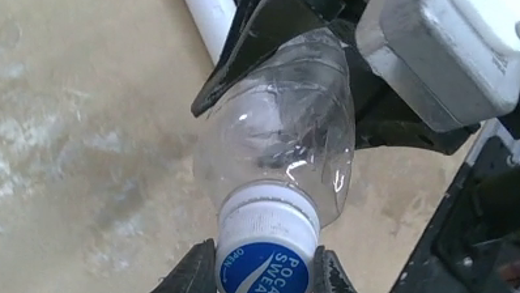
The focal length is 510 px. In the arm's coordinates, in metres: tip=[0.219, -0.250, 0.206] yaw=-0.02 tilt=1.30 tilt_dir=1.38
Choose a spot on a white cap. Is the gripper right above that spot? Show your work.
White cap: pixel (271, 225)
Going straight down, the gripper lands at: (263, 254)
Offset right in the image ≈ -0.004 m
Offset up in the image ≈ 0.005 m
Image right, in the arm's axes = (cos(yaw), sin(yaw)) = (cos(-0.02), sin(-0.02)) = (1.000, -0.020)
Image up, in the arm's axes = (-sin(yaw), cos(yaw)) = (0.020, 1.000)
Move = offset right × image right + offset up × image up = -0.004 × (1.000, -0.020) + 0.005 × (0.020, 1.000) = (-0.004, 0.005) m
New position = tip + move = (0.219, -0.250) + (-0.004, 0.005) = (0.215, -0.245) m
Distance to move = √((-0.004)² + 0.005²) = 0.006 m
Lined up (within 0.02 m)? 0.006 < 0.02, so yes
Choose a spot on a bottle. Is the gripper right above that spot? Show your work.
Bottle: pixel (273, 160)
Going straight down, the gripper lands at: (263, 254)
Offset right in the image ≈ 0.004 m
Offset up in the image ≈ 0.032 m
Image right, in the arm's axes = (cos(yaw), sin(yaw)) = (cos(-0.02), sin(-0.02)) = (1.000, -0.020)
Image up, in the arm's axes = (-sin(yaw), cos(yaw)) = (0.020, 1.000)
Move = offset right × image right + offset up × image up = 0.004 × (1.000, -0.020) + 0.032 × (0.020, 1.000) = (0.005, 0.032) m
New position = tip + move = (0.219, -0.250) + (0.005, 0.032) = (0.224, -0.218) m
Distance to move = √(0.005² + 0.032²) = 0.032 m
Lined up (within 0.02 m)? 0.032 ≥ 0.02, so no
